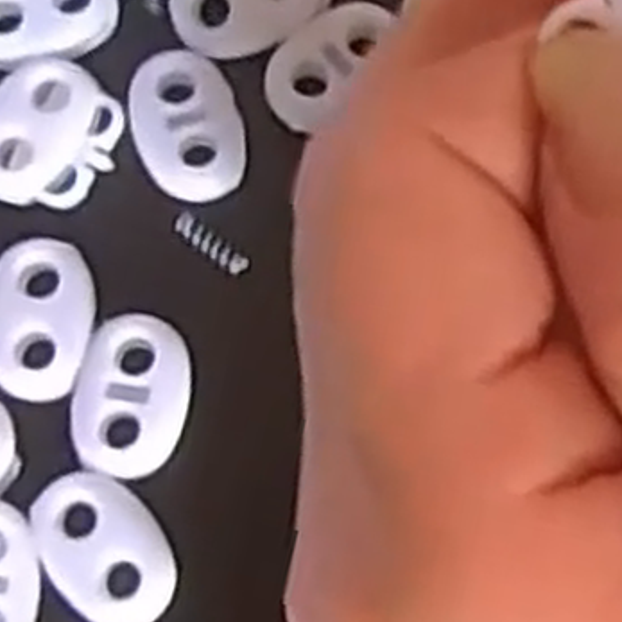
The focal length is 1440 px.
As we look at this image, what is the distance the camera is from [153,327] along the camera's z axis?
7.93 inches

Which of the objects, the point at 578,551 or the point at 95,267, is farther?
the point at 95,267

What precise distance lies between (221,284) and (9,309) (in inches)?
1.17

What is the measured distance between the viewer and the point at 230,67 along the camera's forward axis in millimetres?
213

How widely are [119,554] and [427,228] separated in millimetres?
89

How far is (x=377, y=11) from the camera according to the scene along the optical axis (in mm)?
213

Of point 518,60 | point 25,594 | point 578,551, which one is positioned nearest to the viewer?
point 578,551

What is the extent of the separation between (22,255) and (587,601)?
117 mm

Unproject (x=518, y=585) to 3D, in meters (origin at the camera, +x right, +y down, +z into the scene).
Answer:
(0.016, 0.021, 0.111)

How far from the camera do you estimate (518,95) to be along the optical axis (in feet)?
0.429

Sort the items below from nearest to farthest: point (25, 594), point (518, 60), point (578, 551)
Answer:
1. point (578, 551)
2. point (518, 60)
3. point (25, 594)

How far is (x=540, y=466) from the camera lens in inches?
4.45

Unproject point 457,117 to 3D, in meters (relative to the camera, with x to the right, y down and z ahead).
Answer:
(0.013, -0.017, 0.127)

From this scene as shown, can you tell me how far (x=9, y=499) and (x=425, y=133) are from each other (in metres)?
0.097

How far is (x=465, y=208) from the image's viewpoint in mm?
124

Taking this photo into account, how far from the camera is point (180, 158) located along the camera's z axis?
20.8cm

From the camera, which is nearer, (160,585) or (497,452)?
(497,452)

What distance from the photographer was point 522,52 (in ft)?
0.439

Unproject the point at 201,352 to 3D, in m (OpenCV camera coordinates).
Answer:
(-0.015, 0.006, 0.204)

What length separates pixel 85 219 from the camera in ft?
0.681

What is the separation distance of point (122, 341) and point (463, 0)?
0.074 meters

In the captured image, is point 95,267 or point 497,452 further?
point 95,267
